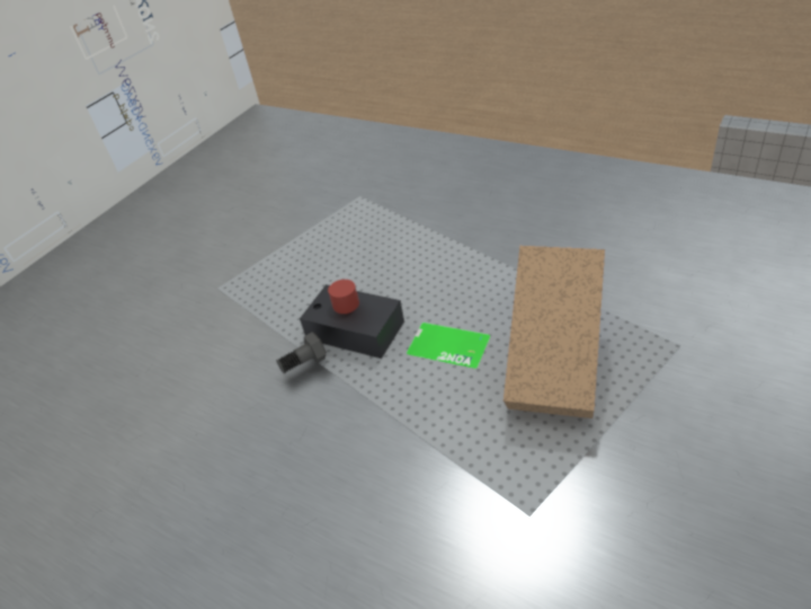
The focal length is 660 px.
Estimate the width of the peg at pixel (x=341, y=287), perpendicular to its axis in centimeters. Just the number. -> 3.2
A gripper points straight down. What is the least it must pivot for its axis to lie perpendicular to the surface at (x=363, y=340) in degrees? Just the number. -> 89
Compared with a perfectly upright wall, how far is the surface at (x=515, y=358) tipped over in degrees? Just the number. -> 61
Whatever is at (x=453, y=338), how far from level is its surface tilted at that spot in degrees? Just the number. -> 0
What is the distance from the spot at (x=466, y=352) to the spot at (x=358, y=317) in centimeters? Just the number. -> 13.1
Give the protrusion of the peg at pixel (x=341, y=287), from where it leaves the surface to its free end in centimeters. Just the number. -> 2.6
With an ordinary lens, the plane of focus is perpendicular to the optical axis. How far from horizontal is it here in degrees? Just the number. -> 48
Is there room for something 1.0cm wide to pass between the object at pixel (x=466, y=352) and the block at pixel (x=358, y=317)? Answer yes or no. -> Yes.
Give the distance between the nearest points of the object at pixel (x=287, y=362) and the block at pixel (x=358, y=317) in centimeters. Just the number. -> 0.6
